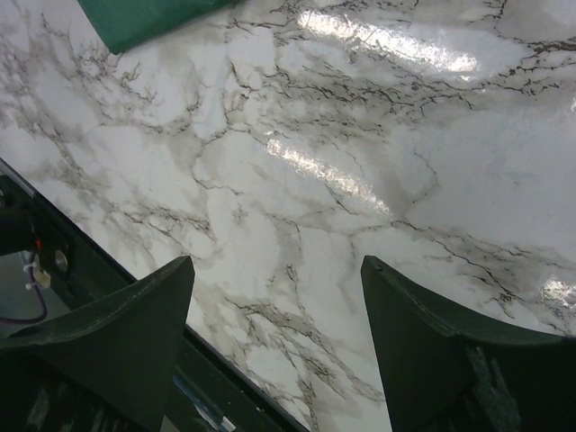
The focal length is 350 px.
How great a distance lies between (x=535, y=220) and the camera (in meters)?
0.17

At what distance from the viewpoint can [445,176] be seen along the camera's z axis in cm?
19.1

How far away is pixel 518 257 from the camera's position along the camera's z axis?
180mm

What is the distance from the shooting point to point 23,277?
0.57 metres

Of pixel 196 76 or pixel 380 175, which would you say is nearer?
pixel 380 175

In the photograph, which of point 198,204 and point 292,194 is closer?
point 292,194

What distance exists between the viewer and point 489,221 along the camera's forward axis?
0.605ft

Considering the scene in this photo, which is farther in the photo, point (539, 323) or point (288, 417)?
point (288, 417)

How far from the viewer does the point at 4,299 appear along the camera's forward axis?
646 mm

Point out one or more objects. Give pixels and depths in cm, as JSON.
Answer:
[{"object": "napkin", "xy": [144, 18], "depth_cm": 28.2}]

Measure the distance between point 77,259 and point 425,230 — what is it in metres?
0.43

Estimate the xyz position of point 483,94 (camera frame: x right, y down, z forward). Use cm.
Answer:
(9.6, -6.1, 17.3)

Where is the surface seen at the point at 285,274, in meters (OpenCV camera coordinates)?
(-0.004, 0.042, 0.268)

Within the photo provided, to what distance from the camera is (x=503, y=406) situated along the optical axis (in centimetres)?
5.6

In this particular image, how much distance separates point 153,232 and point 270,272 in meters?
0.14

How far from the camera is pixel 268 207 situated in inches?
10.34

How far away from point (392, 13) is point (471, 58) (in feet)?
0.16
